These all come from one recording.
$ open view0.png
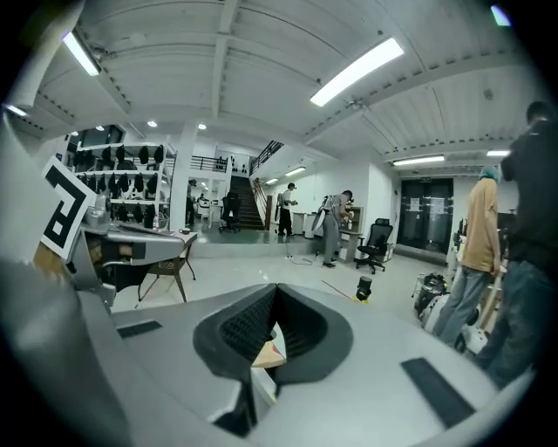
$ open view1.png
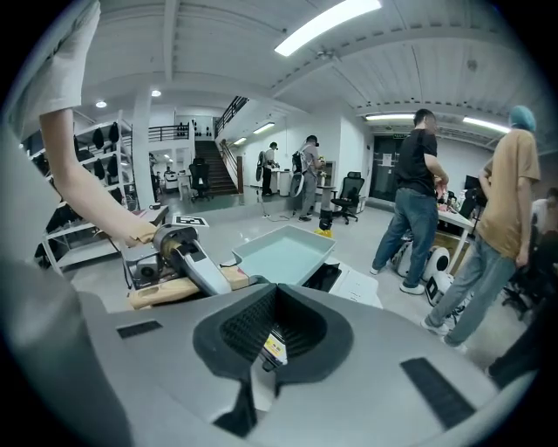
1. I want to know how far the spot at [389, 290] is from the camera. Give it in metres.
1.00 m
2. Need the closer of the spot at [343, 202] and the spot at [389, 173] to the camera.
the spot at [343, 202]
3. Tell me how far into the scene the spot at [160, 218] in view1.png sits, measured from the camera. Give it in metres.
0.96 m
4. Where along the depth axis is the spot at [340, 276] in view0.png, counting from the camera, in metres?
2.02 m
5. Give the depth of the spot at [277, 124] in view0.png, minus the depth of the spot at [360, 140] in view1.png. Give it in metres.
-0.57 m
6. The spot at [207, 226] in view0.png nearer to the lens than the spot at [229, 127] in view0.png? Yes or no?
no
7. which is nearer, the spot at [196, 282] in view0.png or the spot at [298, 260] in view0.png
the spot at [196, 282] in view0.png
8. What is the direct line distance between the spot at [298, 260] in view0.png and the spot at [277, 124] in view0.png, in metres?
2.86 m
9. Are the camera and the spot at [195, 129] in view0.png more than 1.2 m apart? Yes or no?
yes
